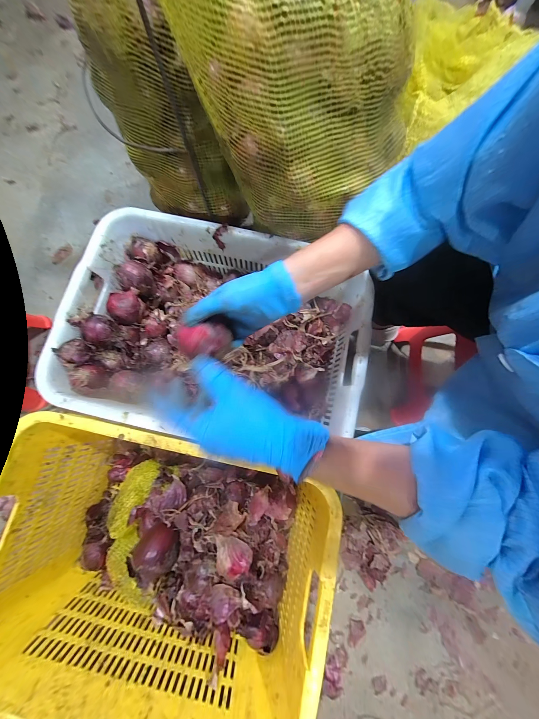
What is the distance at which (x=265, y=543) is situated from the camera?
1.823 feet

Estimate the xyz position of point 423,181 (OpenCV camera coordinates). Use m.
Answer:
(0.151, -0.175, 0.231)

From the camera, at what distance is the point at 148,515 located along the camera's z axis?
0.562 m

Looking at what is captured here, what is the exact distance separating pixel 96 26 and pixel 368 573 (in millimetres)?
1240

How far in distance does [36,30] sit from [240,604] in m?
2.163

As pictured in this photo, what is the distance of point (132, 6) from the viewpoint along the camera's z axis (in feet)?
1.050

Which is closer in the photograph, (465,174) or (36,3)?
(465,174)

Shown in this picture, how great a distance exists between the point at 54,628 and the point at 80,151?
140.6 cm

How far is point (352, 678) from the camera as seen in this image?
23.63 inches

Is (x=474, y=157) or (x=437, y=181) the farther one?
(x=437, y=181)

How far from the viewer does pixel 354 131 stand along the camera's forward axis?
0.392 metres

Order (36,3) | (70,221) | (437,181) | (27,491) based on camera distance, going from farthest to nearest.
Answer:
1. (36,3)
2. (70,221)
3. (27,491)
4. (437,181)

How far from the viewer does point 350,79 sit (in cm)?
32.9

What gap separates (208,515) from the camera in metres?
0.545

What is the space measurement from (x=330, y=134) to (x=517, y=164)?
310mm

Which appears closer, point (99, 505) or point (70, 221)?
point (99, 505)

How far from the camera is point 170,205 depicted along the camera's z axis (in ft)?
2.141

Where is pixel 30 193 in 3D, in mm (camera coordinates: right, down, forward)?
(-868, -603, 856)

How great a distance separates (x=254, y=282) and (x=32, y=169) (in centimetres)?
122.4

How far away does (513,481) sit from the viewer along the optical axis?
187 millimetres

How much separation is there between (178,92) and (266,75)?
0.214m

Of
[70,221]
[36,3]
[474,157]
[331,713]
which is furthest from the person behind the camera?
[36,3]

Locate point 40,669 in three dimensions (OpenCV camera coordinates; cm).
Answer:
(-38.5, 52.1, 39.6)
